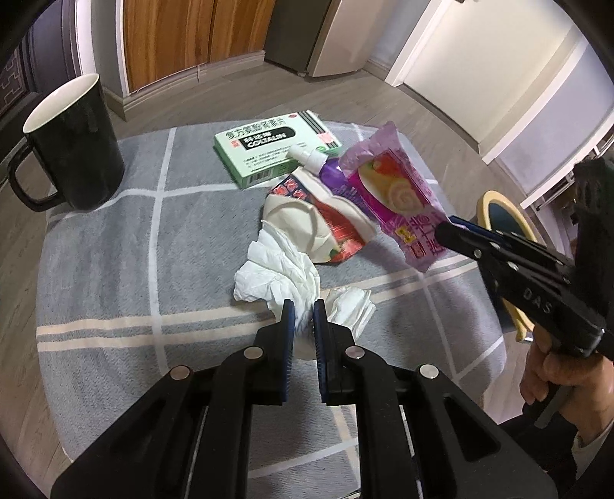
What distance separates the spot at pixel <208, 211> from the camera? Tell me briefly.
Around 0.195 meters.

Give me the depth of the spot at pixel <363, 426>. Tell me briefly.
Approximately 0.049 meters.

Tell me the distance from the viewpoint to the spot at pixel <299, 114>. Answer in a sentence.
The depth is 0.255 meters.

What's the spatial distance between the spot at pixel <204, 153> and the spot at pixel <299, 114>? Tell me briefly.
Close to 0.124 meters.

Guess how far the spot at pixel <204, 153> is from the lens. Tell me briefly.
Estimated at 0.221 meters.

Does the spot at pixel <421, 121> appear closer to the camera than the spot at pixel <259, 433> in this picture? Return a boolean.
false

